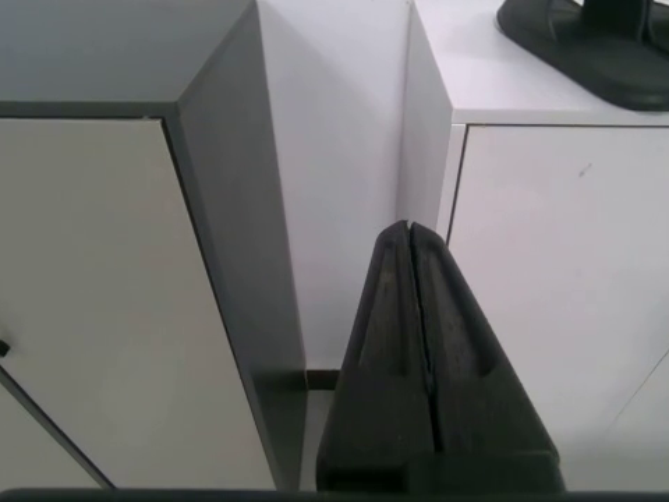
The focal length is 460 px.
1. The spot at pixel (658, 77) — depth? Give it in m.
Maybe 0.216 meters.
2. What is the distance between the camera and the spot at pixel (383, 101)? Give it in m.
Roughly 0.438 meters.
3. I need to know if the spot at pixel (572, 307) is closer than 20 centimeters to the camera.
nope
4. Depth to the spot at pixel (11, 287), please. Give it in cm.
32.5 centimeters, roughly.
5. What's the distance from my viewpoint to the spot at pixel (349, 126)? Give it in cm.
Its depth is about 45.9 centimeters.
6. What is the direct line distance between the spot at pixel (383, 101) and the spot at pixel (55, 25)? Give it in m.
Close to 0.261 meters.
